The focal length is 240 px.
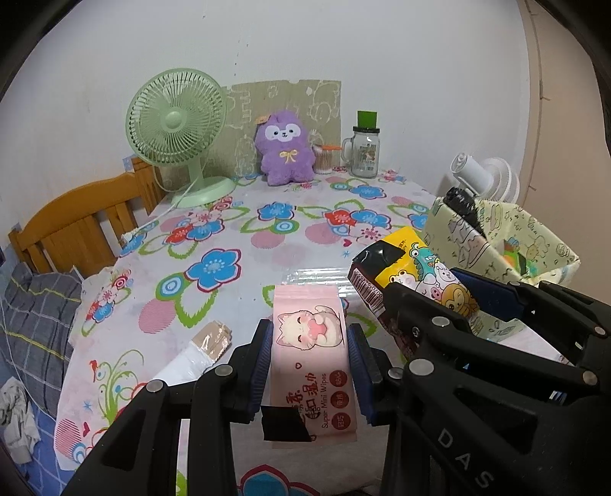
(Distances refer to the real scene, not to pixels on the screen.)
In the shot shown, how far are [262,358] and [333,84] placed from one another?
724 mm

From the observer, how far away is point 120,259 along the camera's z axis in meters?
0.34

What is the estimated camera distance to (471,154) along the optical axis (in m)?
0.74

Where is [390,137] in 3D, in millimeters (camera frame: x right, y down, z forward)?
(275, -429, 663)

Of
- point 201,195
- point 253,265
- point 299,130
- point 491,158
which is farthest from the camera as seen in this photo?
point 491,158

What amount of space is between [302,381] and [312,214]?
1.142ft

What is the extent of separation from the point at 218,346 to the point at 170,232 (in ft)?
0.99

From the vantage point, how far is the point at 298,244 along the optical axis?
34.5cm

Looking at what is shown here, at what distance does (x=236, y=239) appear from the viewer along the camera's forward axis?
0.36 metres

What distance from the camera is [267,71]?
1.547 feet

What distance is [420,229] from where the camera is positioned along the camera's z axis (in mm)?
372

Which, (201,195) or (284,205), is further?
(201,195)

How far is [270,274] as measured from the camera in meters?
0.29

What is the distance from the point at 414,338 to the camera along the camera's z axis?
0.294ft

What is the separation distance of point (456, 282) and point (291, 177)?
50.9 centimetres

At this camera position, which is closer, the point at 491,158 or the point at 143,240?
the point at 143,240

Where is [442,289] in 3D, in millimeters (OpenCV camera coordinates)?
(72, 12, 111)

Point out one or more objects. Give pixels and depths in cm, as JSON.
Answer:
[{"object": "taped white packet", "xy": [191, 359], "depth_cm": 18.3}]
